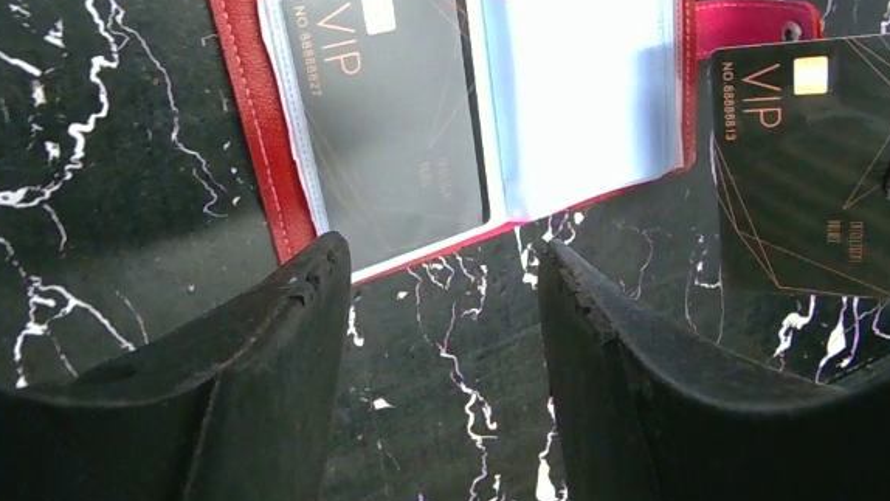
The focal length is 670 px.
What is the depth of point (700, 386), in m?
0.065
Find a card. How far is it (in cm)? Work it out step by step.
Location: (817, 98)
Edges: (817, 41), (817, 292)
Span in the image = 292 - 41 = 251 px
Actual span ≈ 7.7 cm
Distance = focal length * actual span / span in the image = 670 * 7.7 / 251 = 20.6 cm
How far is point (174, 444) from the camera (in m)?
0.055
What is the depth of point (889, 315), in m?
0.362
